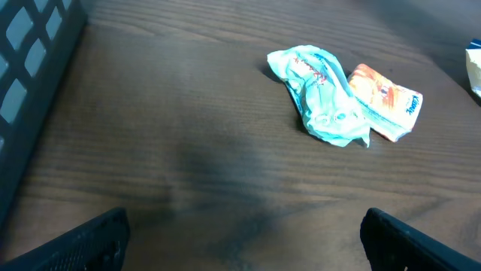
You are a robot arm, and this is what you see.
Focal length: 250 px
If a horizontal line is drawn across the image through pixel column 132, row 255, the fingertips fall above it.
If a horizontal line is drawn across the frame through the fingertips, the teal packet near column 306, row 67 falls above it.
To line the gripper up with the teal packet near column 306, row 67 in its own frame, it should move 0.060 m to the right and 0.030 m up.
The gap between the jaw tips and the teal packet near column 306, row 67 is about 0.173 m.
